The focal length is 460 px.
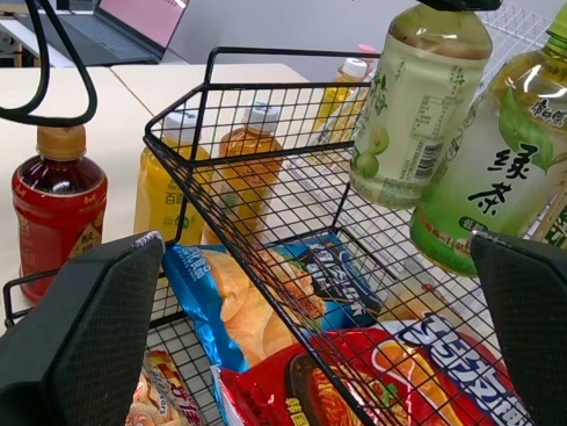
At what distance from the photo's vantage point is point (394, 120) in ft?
0.837

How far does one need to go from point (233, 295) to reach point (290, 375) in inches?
2.77

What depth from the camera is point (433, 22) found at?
0.750ft

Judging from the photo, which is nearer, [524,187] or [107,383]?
[107,383]

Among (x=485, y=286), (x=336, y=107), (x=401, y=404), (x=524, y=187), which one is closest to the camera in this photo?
(x=485, y=286)

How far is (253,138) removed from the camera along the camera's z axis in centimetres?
39.7

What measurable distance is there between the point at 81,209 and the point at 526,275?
0.301 metres

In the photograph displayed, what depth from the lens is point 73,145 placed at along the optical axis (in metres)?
0.307

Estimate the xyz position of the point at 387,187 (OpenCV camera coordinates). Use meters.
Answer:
(0.066, -0.016, 0.285)

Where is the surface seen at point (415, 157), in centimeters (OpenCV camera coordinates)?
(7.7, -3.2, 26.1)

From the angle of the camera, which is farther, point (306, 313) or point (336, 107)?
point (336, 107)

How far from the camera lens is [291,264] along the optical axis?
38.0 centimetres

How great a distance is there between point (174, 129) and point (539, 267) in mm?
305

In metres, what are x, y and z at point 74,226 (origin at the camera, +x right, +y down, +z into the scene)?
(-0.149, 0.010, 0.322)

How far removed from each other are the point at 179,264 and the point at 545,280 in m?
0.295

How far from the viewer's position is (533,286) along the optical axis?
0.079 m

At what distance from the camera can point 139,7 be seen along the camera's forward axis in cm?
110.3

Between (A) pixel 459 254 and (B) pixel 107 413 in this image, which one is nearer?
(B) pixel 107 413

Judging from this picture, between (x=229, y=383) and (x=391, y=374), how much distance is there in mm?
111

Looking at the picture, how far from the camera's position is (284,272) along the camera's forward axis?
1.180 ft

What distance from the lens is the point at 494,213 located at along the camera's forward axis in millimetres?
231

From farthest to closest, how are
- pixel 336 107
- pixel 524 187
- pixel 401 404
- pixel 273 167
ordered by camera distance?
pixel 336 107 → pixel 273 167 → pixel 401 404 → pixel 524 187
